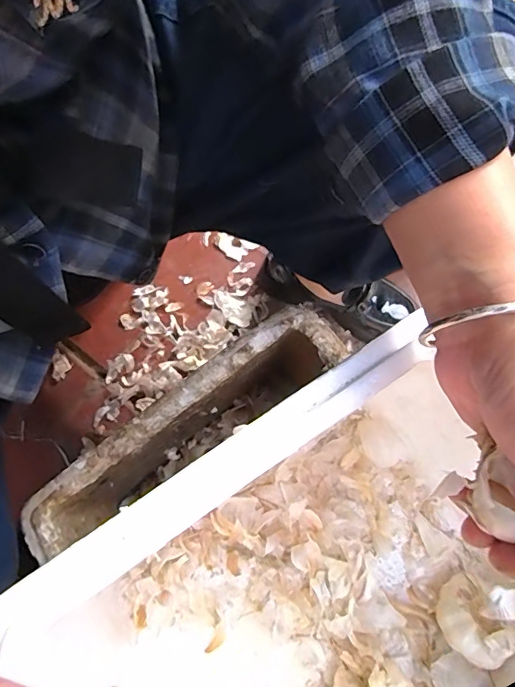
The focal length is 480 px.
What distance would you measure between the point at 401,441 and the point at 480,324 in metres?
0.21

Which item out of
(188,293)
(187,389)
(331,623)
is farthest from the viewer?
(188,293)

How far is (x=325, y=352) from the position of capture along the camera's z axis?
438mm

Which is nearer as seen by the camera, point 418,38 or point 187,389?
point 418,38

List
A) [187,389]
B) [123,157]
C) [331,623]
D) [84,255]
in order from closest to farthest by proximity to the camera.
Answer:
[123,157]
[84,255]
[331,623]
[187,389]

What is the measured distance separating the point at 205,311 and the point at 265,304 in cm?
9.0

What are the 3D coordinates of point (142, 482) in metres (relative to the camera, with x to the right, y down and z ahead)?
(-0.140, 0.168, 0.585)

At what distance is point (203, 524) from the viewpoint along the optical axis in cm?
35.8

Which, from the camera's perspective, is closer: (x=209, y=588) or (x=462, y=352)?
(x=462, y=352)

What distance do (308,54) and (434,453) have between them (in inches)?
10.54

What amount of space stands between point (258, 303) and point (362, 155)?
0.50m

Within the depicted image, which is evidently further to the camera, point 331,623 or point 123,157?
point 331,623

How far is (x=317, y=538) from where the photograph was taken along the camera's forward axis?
357 millimetres

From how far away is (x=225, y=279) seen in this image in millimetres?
721

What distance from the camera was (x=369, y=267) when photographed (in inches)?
16.37

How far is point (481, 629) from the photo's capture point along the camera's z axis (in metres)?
0.32

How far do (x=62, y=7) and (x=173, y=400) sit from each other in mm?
320

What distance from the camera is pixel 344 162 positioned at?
0.23 m

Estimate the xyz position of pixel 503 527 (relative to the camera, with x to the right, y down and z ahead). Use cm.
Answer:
(9.8, 7.3, 18.9)

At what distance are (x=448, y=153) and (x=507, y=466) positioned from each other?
13.2 centimetres

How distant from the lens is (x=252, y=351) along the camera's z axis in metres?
0.43

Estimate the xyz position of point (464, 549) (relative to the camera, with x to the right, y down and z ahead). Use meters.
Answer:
(0.162, 0.162, 0.374)

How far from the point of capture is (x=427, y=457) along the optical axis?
36.0 centimetres
